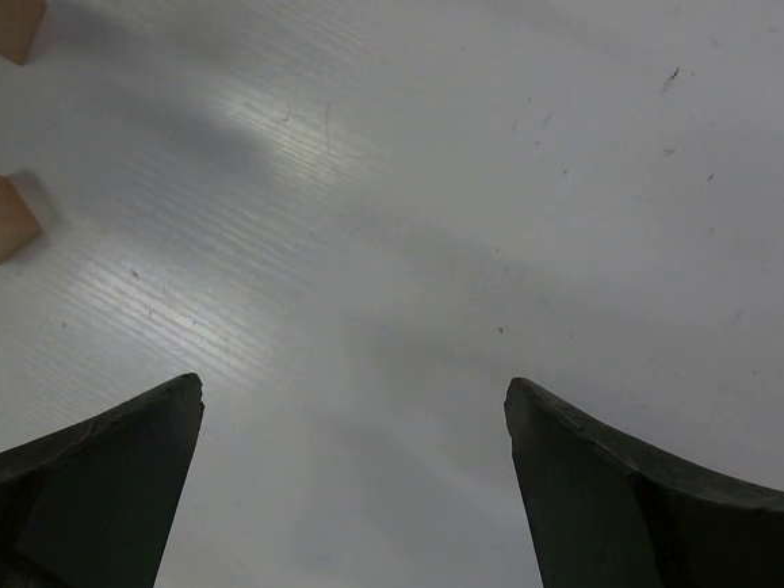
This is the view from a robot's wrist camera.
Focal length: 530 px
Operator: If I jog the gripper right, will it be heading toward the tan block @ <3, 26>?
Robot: Nope
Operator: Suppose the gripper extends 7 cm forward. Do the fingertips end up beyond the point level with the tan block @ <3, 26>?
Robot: Nope
